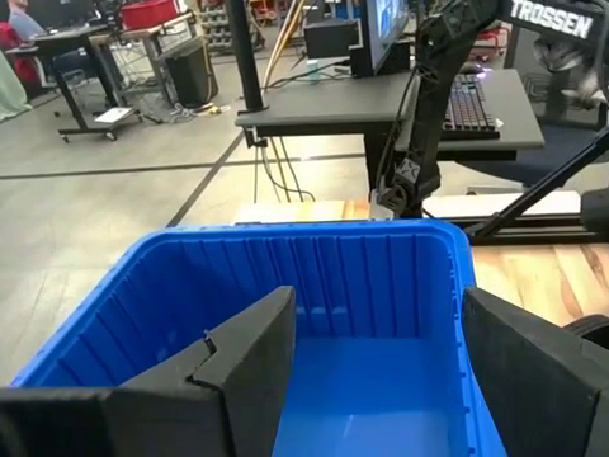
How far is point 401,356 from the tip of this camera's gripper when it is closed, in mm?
514

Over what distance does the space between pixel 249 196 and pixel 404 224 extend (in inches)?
92.80

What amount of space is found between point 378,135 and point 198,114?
3687mm

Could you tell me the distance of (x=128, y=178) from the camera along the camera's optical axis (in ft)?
11.11

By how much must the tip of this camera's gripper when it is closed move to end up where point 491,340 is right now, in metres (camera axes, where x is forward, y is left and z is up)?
(-0.023, -0.020, -0.004)

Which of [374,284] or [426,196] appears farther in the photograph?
[426,196]

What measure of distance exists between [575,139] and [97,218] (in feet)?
9.48

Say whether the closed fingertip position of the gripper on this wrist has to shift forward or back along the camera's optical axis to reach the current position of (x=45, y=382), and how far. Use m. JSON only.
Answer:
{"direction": "forward", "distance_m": 0.315}

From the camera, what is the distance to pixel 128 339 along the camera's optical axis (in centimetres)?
53.5

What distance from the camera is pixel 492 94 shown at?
1.12 meters

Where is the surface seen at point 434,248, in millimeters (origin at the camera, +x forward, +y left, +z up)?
(508, -165, -25)

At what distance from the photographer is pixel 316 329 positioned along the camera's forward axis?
24.78 inches

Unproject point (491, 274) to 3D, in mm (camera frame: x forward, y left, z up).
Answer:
(668, -317, -78)

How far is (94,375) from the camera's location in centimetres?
48.1

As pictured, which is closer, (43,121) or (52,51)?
(52,51)

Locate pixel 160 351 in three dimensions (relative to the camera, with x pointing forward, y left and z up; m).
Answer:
(0.593, 0.200, -0.172)

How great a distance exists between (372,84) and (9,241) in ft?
9.20

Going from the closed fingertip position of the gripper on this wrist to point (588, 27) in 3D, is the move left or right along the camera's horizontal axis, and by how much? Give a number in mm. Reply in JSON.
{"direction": "right", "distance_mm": 270}

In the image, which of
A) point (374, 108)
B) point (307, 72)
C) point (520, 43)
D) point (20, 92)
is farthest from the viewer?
point (20, 92)

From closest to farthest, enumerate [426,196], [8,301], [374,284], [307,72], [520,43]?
[374,284] → [426,196] → [307,72] → [520,43] → [8,301]

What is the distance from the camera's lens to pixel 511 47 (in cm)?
177.5

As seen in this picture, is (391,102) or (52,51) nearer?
(391,102)

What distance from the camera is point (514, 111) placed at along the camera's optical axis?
1.02 metres

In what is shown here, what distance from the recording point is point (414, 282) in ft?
1.81

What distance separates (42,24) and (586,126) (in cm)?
448.8

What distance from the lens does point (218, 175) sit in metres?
3.14

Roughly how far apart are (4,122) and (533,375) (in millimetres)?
6334
